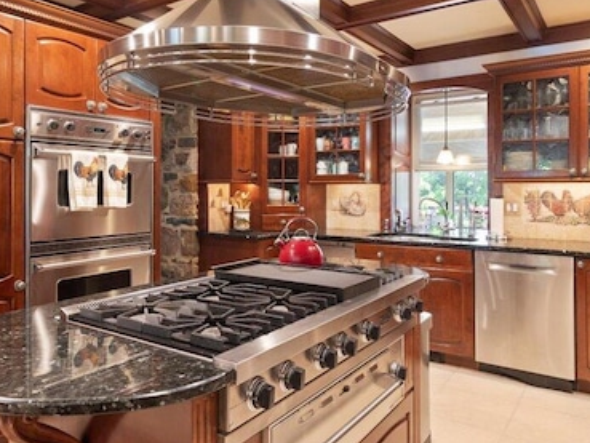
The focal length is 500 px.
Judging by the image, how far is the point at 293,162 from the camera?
487 cm

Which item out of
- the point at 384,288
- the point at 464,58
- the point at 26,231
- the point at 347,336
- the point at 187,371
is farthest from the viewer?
the point at 464,58

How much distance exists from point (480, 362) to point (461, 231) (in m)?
1.21

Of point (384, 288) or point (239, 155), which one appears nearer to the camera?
point (384, 288)

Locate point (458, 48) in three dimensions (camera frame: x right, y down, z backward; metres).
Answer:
(1.45, -1.54, -4.36)

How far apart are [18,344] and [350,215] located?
386 cm

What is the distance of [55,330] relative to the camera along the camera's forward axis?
5.03 feet

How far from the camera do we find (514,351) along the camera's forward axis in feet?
11.8

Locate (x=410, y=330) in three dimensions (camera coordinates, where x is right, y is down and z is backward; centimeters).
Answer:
(53, 49, -230)

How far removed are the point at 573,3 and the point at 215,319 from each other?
11.2 ft

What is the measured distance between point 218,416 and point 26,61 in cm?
235

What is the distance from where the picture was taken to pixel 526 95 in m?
3.89

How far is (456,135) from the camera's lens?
180 inches

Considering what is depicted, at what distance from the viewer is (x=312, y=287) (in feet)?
6.32

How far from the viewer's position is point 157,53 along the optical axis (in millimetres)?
1436

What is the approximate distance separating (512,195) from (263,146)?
7.45 feet

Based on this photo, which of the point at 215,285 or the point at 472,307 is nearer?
the point at 215,285

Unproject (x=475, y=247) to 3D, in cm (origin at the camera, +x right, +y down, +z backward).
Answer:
(132, 18, -365)

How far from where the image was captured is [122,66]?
1.52 meters

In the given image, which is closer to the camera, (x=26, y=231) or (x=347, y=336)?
(x=347, y=336)

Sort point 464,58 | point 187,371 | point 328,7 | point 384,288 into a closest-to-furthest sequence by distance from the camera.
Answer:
point 187,371
point 384,288
point 328,7
point 464,58

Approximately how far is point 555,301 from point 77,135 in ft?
10.7

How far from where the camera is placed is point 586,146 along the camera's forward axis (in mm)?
3651
